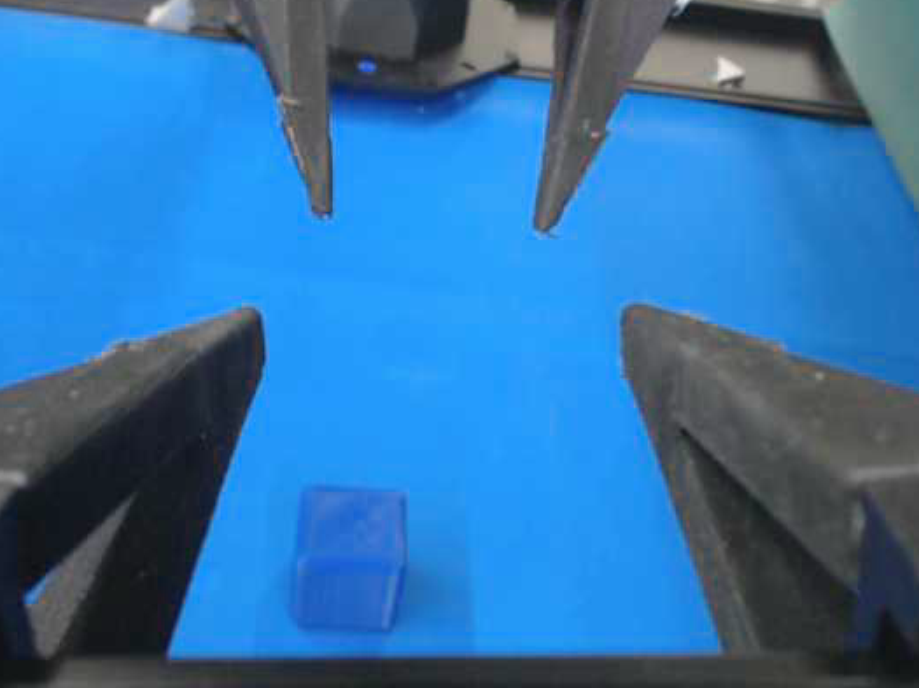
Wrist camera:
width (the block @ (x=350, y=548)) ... 3.9 cm.
